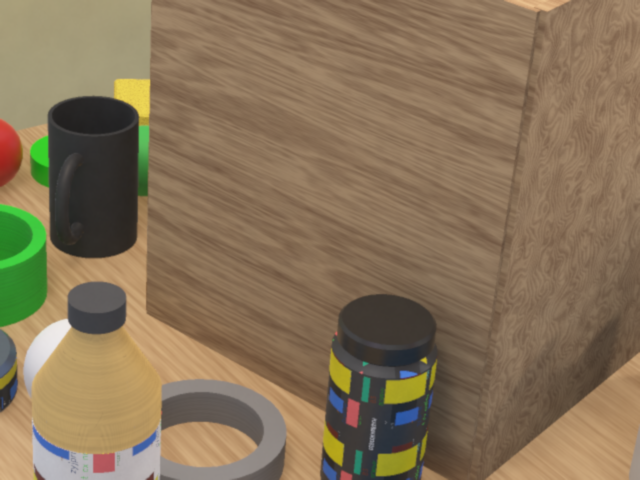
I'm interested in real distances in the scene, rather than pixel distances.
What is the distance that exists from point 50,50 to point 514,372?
27.54 inches

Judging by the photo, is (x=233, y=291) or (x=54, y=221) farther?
(x=54, y=221)

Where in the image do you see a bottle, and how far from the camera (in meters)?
(96,397), 0.811 meters

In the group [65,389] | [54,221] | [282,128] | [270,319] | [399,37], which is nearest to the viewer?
[65,389]

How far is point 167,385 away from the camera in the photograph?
1021mm

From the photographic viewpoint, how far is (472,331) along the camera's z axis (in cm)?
93.8

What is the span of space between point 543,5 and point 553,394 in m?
0.30

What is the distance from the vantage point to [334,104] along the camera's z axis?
943 millimetres

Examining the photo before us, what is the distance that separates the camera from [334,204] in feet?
3.19

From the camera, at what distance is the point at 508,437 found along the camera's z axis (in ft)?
3.29

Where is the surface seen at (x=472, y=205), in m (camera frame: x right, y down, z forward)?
(0.087, -0.020, 0.903)

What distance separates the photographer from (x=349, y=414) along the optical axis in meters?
0.93

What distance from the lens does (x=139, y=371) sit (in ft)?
2.71

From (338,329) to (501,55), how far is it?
18.8 centimetres

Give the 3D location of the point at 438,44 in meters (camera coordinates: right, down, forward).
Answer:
(0.066, -0.108, 0.877)

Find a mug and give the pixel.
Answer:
(93, 176)

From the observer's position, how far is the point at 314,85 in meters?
0.95

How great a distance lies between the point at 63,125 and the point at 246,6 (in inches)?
11.06

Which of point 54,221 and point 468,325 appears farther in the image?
point 54,221
